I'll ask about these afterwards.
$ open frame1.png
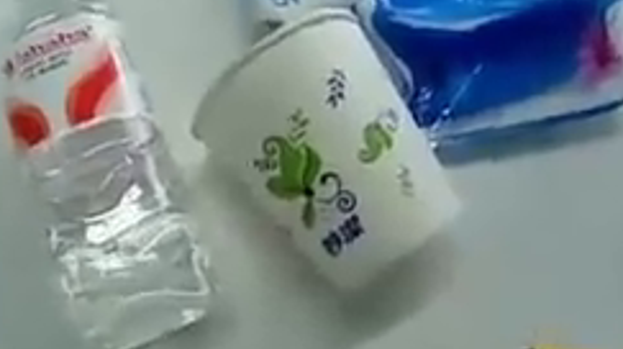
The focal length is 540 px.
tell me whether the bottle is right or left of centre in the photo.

left

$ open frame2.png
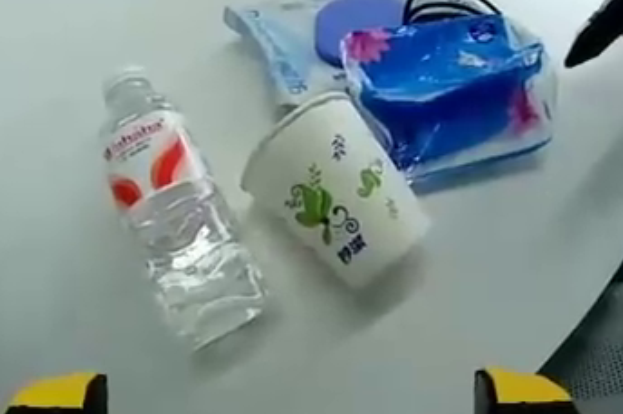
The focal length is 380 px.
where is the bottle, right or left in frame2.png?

left

